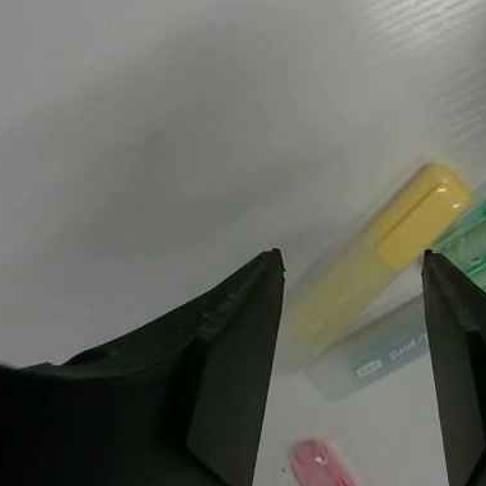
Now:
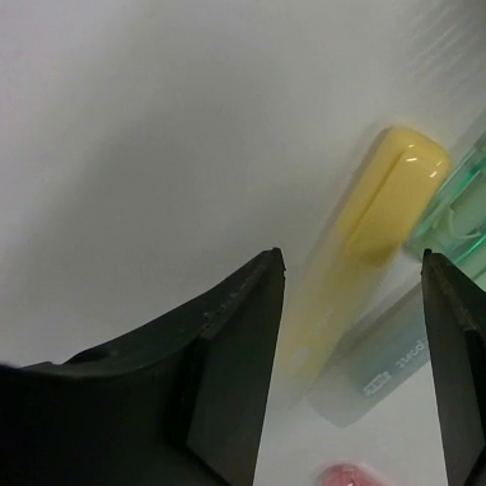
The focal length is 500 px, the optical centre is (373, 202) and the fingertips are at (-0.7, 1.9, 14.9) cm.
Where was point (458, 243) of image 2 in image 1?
[463, 265]
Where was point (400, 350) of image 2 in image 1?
[394, 344]
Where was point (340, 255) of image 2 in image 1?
[370, 253]
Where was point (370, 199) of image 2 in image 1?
[404, 215]
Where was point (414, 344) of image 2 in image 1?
[408, 340]
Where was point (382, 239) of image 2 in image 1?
[406, 248]
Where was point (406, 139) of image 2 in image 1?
[442, 174]
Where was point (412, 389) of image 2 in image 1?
[399, 380]
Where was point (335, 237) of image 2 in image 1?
[368, 238]
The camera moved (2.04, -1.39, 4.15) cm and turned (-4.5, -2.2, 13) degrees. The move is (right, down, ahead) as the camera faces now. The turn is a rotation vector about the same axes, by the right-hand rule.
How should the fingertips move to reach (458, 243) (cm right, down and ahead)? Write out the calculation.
Match in image 1: (463, 265)
Lens distortion: small
With the camera's turn undone = (463, 265) rotated by (4.5, 2.2, -13) degrees = (490, 202)
Parallax in y = 202 - 243 = -41 px
Pixels from centre = 202 - 202 = 0 px
Depth = (focal length · move down - pixels from centre · move ahead) / parallax = (500 · (-1.39) - 0 · 4.15) / (-41) = (-695 - 0) / (-41) = -695 / (-41) = 17.0 cm
Right of the camera = (x - centre x) · depth / focal length = (458 - 373) · 17.0 / 500 = 2.9 cm
Down from the camera = (y - centre y) · depth / focal length = (243 - 202) · 17.0 / 500 = 1.4 cm
Offset = (right, down, depth) - fingertips = (2.9, 1.4, 17.0) - (-0.7, 1.9, 14.9) = (3.6, -0.5, 2.1) cm
Would the fingertips close on that exact spot? no
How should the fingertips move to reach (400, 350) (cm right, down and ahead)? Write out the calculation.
Match in image 1: (394, 344)
Lens distortion: small
With the camera's turn undone = (394, 344) rotated by (4.5, 2.2, -13) degrees = (439, 293)
Parallax in y = 293 - 350 = -57 px
Pixels from centre = 293 - 202 = 91 px
Depth = (focal length · move down - pixels from centre · move ahead) / parallax = (500 · (-1.39) - 91 · 4.15) / (-57) = (-695 - 377.65) / (-57) = -1072.65 / (-57) = 18.8 cm
Right of the camera = (x - centre x) · depth / focal length = (400 - 373) · 18.8 / 500 = 1.0 cm
Down from the camera = (y - centre y) · depth / focal length = (350 - 202) · 18.8 / 500 = 5.6 cm
Offset = (right, down, depth) - fingertips = (1.0, 5.6, 18.8) - (-0.7, 1.9, 14.9) = (1.7, 3.7, 3.9) cm
Would the fingertips close on that exact spot? no
